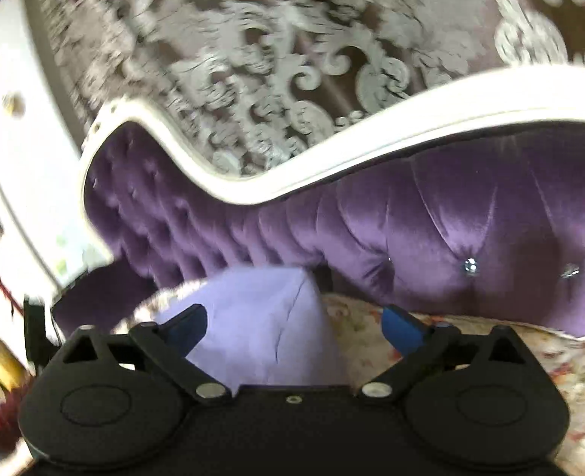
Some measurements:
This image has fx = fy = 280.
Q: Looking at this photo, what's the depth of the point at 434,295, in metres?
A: Roughly 0.238 m from the viewpoint.
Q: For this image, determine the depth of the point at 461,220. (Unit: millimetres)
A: 193 mm or so.
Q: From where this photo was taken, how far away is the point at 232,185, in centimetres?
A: I'd estimate 48.3 cm.
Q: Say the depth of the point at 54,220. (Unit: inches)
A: It's about 28.0 in away.
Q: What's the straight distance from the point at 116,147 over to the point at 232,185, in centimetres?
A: Straight line: 39.9 cm.
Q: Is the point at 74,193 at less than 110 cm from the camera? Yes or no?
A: Yes.
